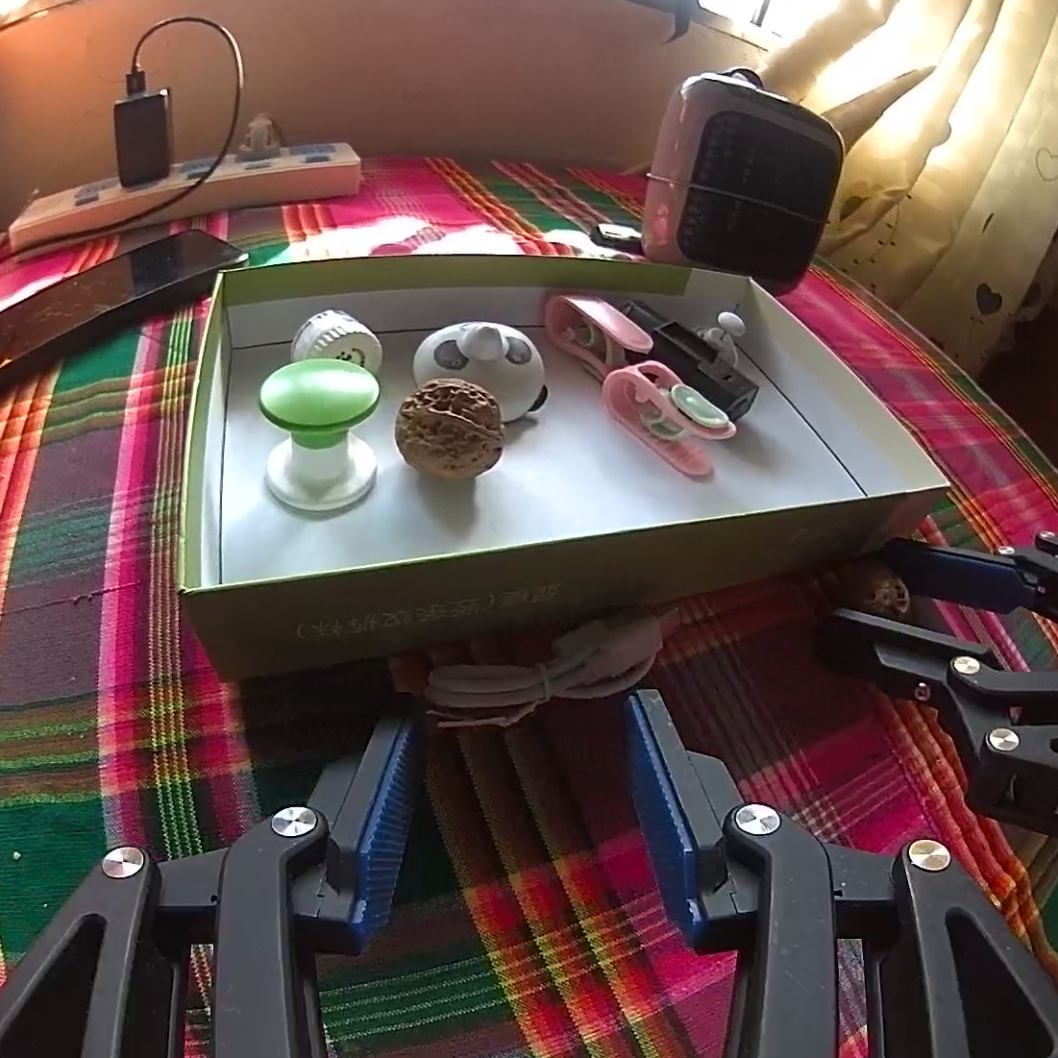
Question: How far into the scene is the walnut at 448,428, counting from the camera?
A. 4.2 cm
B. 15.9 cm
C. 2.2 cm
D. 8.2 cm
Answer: B

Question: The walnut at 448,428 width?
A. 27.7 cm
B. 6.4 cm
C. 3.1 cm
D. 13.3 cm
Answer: C

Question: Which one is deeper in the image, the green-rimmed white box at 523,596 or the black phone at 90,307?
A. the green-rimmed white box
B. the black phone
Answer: B

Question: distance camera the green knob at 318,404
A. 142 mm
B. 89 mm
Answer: A

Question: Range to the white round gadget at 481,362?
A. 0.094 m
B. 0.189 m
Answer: B

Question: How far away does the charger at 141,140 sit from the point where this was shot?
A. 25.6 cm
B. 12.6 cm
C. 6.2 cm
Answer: A

